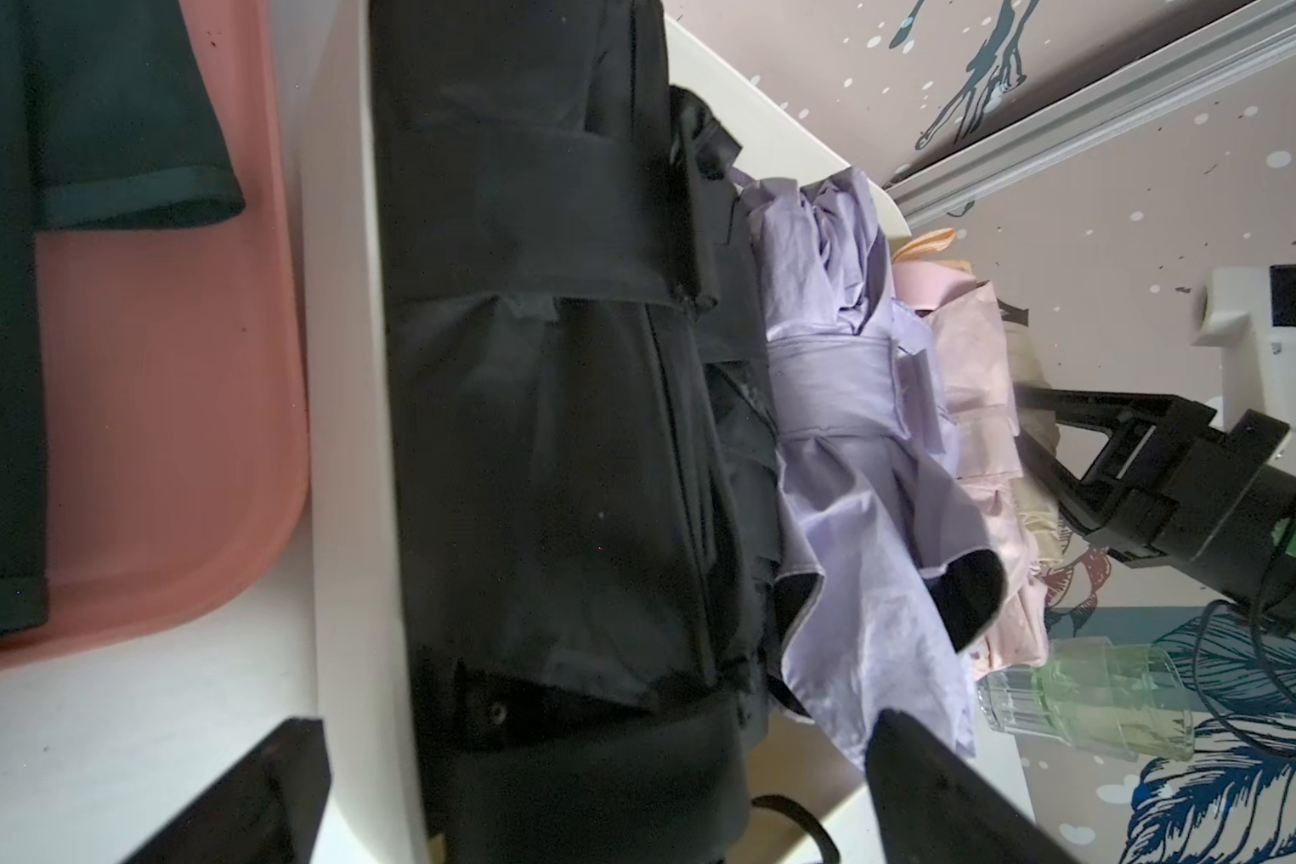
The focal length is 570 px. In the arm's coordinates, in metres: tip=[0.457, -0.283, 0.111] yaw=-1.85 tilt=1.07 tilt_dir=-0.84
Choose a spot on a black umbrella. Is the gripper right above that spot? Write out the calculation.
Black umbrella: pixel (543, 359)
Where the gripper would land: (600, 737)
Gap right in the picture ≈ -0.016 m
Gap up in the picture ≈ 0.059 m
Picture right, in the arm's axes = (cos(yaw), sin(yaw)) = (cos(-1.85), sin(-1.85)) = (-0.276, -0.961)
Picture up, in the arm's axes = (-sin(yaw), cos(yaw)) = (0.961, -0.276)
Move = gap right × picture right + gap up × picture up = -0.016 × (-0.276, -0.961) + 0.059 × (0.961, -0.276) = (0.061, -0.001) m
Target = tip + move = (0.457, -0.283) + (0.061, -0.001) = (0.518, -0.284) m
Distance to move = √(0.061² + (-0.001)²) = 0.061 m
Lined up (within 0.02 m)? 0.061 ≥ 0.02, so no
